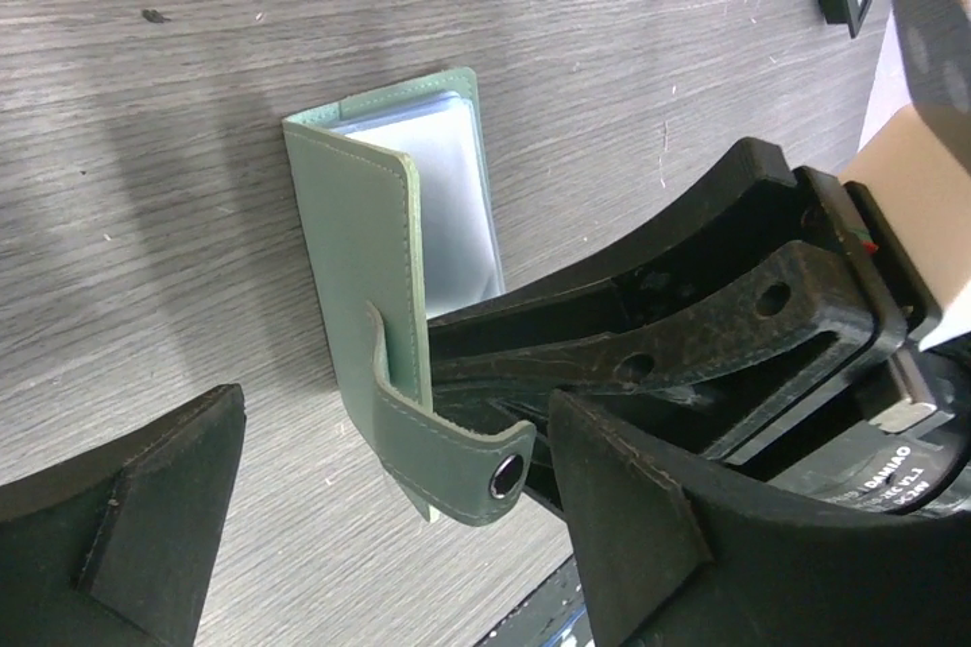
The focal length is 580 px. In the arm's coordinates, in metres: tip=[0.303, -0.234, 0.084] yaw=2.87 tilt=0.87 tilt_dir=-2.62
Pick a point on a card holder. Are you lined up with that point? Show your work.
Card holder: pixel (457, 468)
Spot straight below the gripper: (266, 332)
Offset right in the image ≈ 0.006 m
Offset up in the image ≈ -0.015 m
Image right, in the arm's axes = (cos(yaw), sin(yaw)) = (cos(2.87), sin(2.87)) = (-0.963, 0.268)
Image up, in the arm's axes = (-sin(yaw), cos(yaw)) = (-0.268, -0.963)
Move = offset right · image right + offset up · image up = 0.006 · (-0.963, 0.268) + (-0.015) · (-0.268, -0.963) = (-0.002, 0.016) m
Target = tip + move = (0.303, -0.234) + (-0.002, 0.016) = (0.301, -0.218) m
Length of the move = √((-0.002)² + 0.016²) = 0.016 m
Lined up (within 0.02 m)? 0.016 < 0.02, so yes
